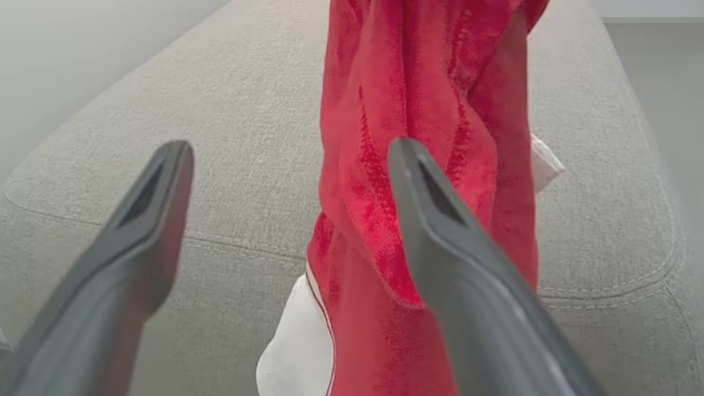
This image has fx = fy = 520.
How far off is pixel (x=467, y=173) from whoever took this picture? Round it.
=> about 16 cm
Estimate the camera's range to pixel (x=64, y=350). Round it.
=> about 6 cm
Which has the larger depth value, pixel (x=648, y=233) or pixel (x=107, y=120)?
=> pixel (x=107, y=120)
Compute the depth of pixel (x=245, y=88) in camera coordinates. Round it.
=> about 46 cm
